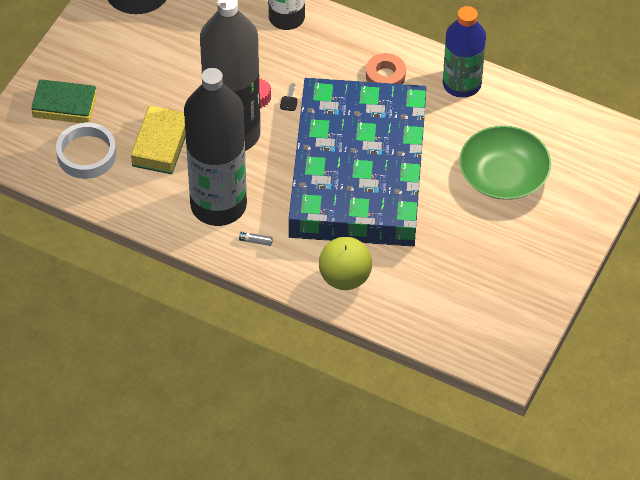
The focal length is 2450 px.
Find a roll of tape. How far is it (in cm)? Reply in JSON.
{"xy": [386, 63], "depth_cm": 393.9}
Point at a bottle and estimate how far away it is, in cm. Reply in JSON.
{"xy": [464, 54], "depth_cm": 382.7}
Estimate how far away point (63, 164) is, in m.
3.811
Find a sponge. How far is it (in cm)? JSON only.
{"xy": [159, 140], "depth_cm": 382.2}
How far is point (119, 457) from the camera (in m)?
4.427
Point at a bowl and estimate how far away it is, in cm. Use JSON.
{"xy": [505, 162], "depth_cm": 383.5}
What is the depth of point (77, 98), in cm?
387.8
